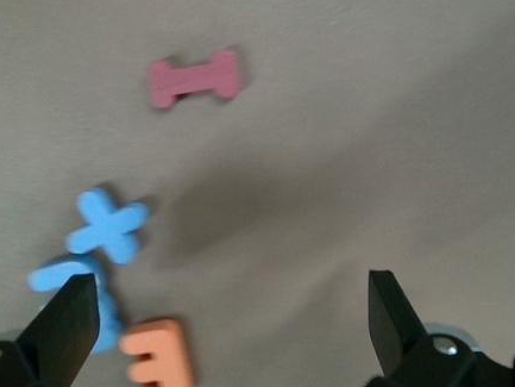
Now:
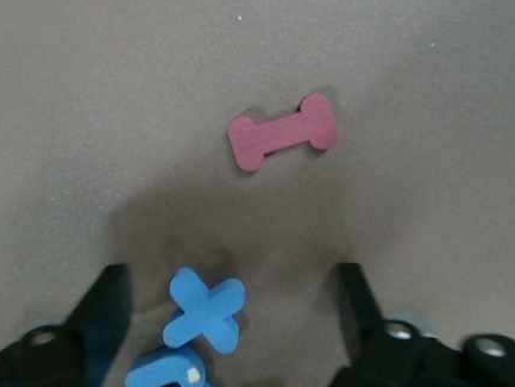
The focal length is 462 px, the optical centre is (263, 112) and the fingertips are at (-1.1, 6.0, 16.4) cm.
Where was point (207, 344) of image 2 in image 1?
[106, 254]
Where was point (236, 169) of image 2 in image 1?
[150, 105]
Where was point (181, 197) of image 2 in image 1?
[100, 124]
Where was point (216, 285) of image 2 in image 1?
[123, 204]
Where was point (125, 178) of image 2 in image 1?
[54, 102]
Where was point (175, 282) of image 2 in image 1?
[84, 197]
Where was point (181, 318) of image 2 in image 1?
[86, 229]
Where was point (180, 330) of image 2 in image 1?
[84, 239]
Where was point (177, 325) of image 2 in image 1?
[82, 235]
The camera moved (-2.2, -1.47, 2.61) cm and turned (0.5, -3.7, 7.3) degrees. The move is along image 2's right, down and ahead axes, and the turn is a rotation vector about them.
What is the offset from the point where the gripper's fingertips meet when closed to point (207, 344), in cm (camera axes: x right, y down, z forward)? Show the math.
In image 1: (106, 254)
Lens distortion: small
Without the rotation = (106, 254) rotated by (-0.5, 3.7, -7.3) degrees = (157, 272)
Disparity in y = 272 − 344 = -72 px
Pixels from centre = 272 − 112 = 160 px
Depth = (focal length × move down − pixels from centre × move ahead) / disparity = (462 × (-1.47) − 160 × 2.61) / (-72) = (-679.14 − 417.6) / (-72) = -1096.74 / (-72) = 15.2 cm
Right of the camera = (x − centre x) × depth / focal length = (207 − 263) × 15.2 / 462 = -1.8 cm
Down from the camera = (y − centre y) × depth / focal length = (344 − 112) × 15.2 / 462 = 7.6 cm
From the fingertips = (right, down, depth) − fingertips = (-1.8, 7.6, 15.2) − (-1.1, 6.0, 16.4) = (-0.7, 1.6, -1.2) cm
Between the fingers? maybe
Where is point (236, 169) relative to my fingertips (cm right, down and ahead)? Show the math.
In image 1: (150, 105)
Lens distortion: small
Without the rotation = (150, 105) rotated by (-0.5, 3.7, -7.3) degrees = (181, 121)
Disparity in x = 181 − 236 = -55 px
Pixels from centre = 181 − 263 = -82 px
Depth = (focal length × move right − pixels from centre × move ahead) / disparity = (462 × (-2.2) − (-82) × 2.61) / (-55) = (-1016.4 − (-214.02)) / (-55) = -802.38 / (-55) = 14.6 cm
Right of the camera = (x − centre x) × depth / focal length = (236 − 263) × 14.6 / 462 = -0.9 cm
Down from the camera = (y − centre y) × depth / focal length = (169 − 112) × 14.6 / 462 = 1.8 cm
From the fingertips = (right, down, depth) − fingertips = (-0.9, 1.8, 14.6) − (-1.1, 6.0, 16.4) = (0.2, -4.2, -1.8) cm
Between the fingers? no
